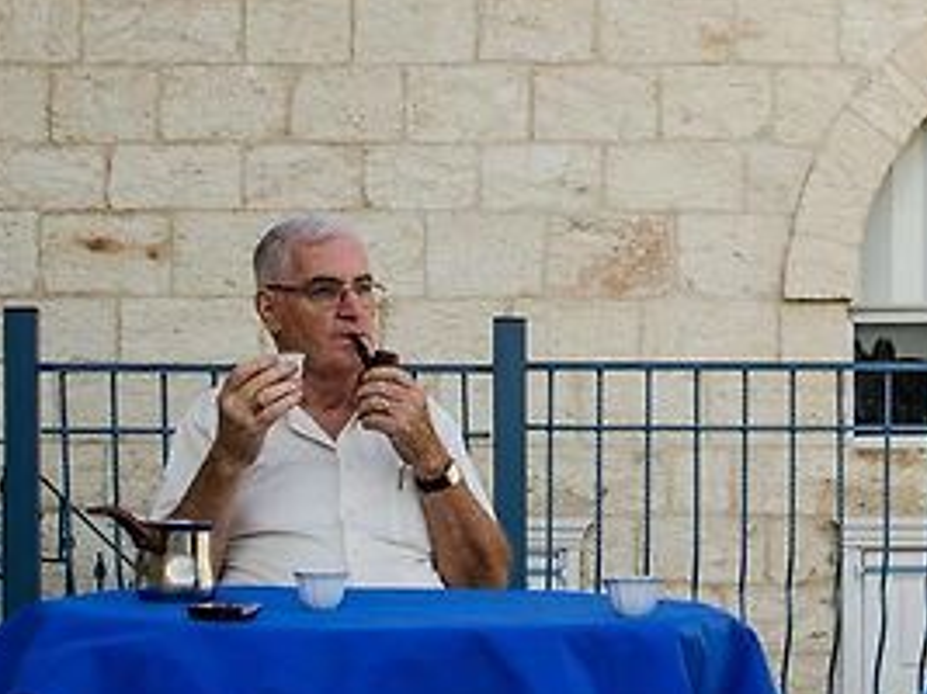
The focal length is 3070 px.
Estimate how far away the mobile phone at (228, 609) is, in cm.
510.2
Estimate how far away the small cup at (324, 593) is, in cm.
521.9
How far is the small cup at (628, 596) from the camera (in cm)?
517.6
